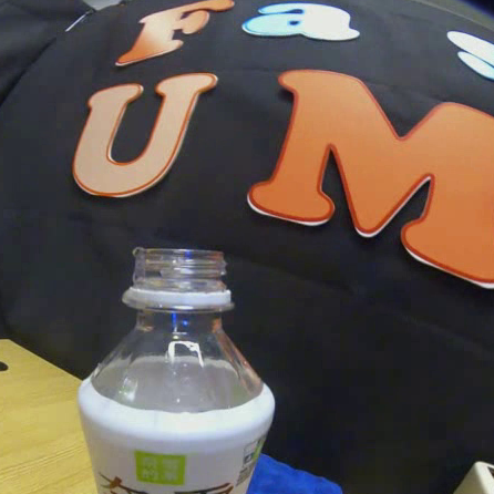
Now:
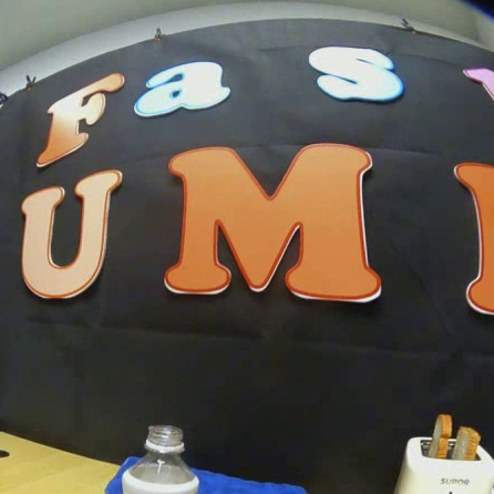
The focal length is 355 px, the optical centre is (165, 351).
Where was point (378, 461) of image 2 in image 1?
[429, 475]
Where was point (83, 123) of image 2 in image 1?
[179, 32]
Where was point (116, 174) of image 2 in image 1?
[211, 77]
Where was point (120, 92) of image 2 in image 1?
[227, 12]
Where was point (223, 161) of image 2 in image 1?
[347, 88]
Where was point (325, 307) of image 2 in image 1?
[438, 279]
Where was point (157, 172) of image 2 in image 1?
[263, 83]
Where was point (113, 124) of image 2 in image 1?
[214, 36]
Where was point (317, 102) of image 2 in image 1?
[458, 70]
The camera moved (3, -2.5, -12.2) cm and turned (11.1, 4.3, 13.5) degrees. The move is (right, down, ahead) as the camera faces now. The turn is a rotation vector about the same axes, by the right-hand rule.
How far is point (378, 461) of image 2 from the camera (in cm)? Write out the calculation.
In image 1: (429, 475)
Lens distortion: too large to triangulate
Estimated depth ≈ 45.5 cm
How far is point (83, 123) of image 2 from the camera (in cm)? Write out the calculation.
In image 1: (179, 32)
Lens distortion: too large to triangulate
Estimated depth ≈ 69.6 cm
